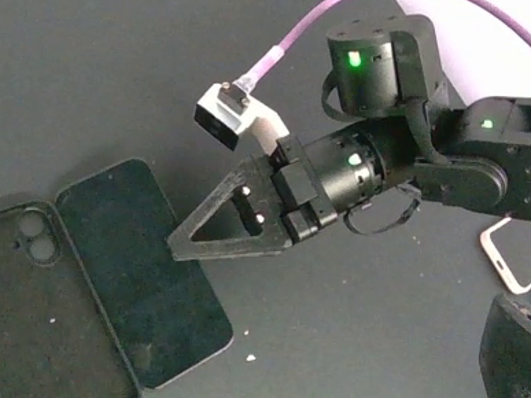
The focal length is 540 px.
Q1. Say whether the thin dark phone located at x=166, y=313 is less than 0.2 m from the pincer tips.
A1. no

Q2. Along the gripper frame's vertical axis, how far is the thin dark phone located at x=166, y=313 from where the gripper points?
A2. 0.194 m down

